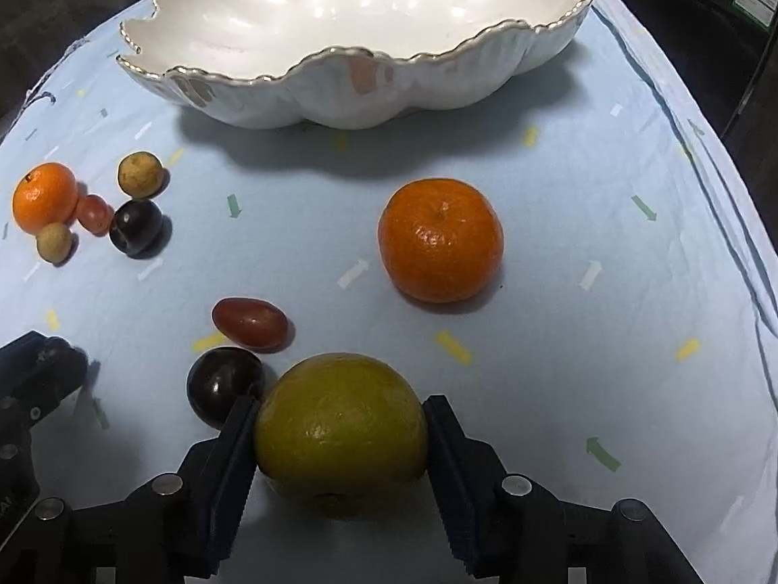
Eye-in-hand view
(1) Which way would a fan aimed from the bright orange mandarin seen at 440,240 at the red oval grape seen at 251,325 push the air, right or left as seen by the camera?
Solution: left
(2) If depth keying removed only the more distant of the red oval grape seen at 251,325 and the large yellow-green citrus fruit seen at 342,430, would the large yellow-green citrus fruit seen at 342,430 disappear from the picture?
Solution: no
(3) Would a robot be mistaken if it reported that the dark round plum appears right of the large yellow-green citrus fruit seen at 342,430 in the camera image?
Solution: yes
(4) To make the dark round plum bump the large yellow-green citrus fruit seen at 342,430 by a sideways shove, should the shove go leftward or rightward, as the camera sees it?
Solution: rightward
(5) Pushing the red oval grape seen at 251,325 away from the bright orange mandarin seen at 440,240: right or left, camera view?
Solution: left
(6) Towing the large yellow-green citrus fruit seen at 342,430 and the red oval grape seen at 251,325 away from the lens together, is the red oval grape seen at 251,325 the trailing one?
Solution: no
